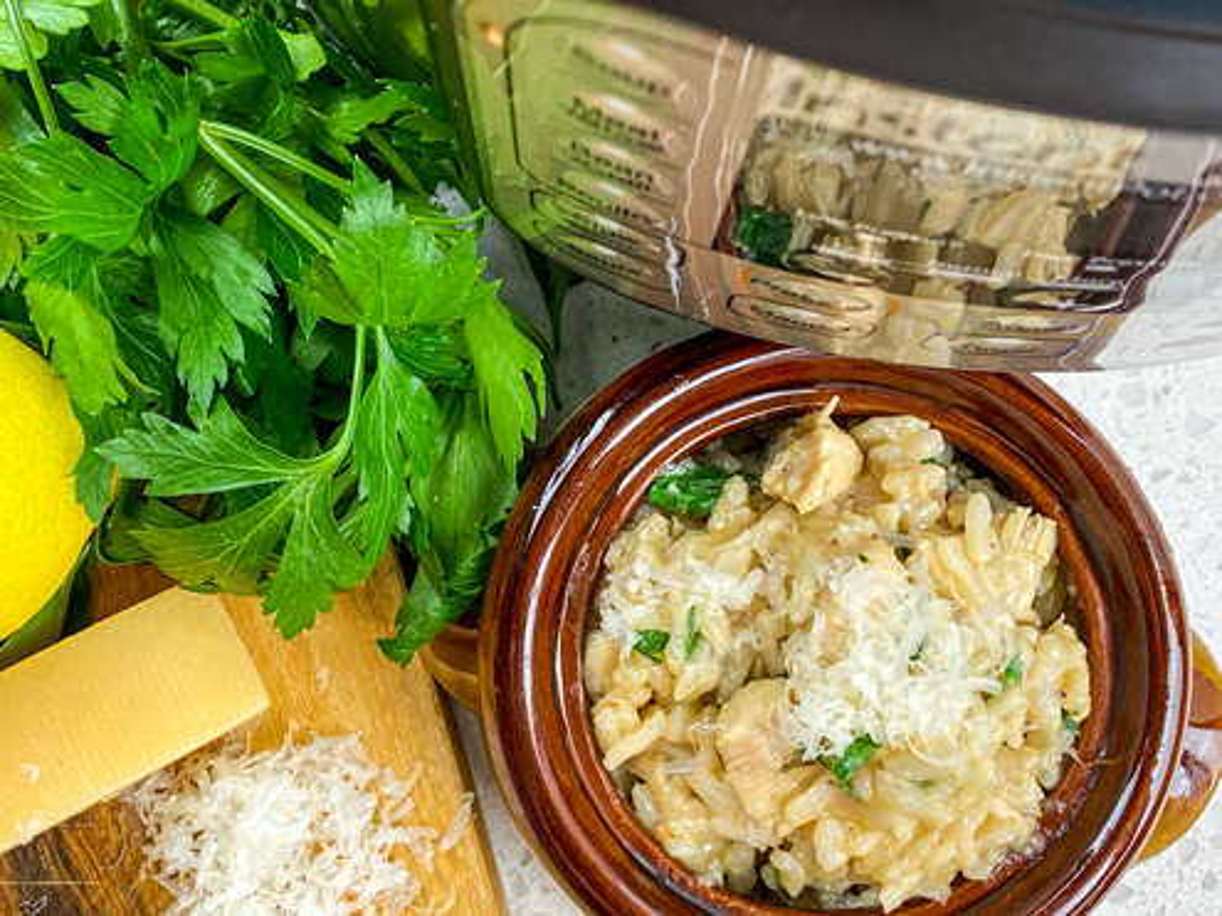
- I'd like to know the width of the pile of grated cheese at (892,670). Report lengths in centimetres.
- 4.3 cm
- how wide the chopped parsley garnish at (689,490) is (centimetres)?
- 1.0 cm
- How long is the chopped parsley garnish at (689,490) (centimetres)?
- 1.8 cm
